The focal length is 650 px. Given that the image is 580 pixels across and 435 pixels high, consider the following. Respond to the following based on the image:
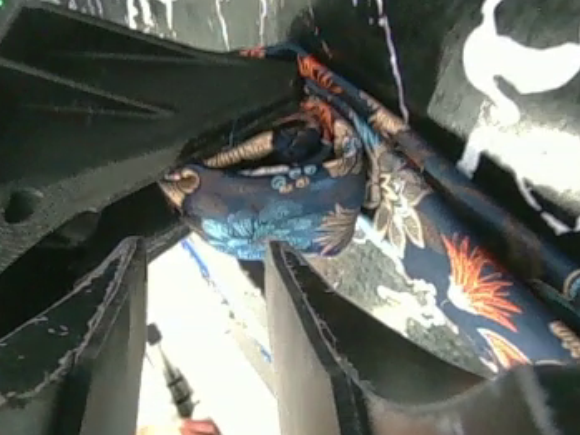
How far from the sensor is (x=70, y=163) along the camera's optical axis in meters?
0.148

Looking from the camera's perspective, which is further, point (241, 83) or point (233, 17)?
point (233, 17)

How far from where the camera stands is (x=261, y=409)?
49.7 centimetres

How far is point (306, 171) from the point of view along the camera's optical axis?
163 millimetres

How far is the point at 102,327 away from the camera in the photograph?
0.301ft

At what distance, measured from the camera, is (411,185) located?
0.492 feet

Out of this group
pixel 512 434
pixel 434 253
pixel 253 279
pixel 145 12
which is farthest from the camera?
pixel 253 279

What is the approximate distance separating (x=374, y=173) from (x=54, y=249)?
0.090 meters

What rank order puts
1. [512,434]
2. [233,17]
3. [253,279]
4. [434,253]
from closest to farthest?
[512,434] < [434,253] < [233,17] < [253,279]

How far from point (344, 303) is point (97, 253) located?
9.6cm

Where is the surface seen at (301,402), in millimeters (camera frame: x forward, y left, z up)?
(95, -1, -26)

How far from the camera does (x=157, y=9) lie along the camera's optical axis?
0.254m

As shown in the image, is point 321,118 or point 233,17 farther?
point 233,17

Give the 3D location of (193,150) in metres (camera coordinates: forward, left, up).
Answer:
(0.160, 0.024, 0.017)

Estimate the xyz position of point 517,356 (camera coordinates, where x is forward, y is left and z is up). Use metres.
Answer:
(0.136, -0.044, -0.027)

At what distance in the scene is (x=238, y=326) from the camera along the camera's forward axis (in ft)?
1.364

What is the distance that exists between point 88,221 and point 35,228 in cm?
3.1

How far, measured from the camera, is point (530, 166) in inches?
5.04

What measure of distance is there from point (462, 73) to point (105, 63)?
3.54 inches

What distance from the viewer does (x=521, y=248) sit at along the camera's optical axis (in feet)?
0.447

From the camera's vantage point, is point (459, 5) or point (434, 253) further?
point (434, 253)

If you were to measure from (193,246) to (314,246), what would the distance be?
0.244m

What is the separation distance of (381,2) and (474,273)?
60 millimetres
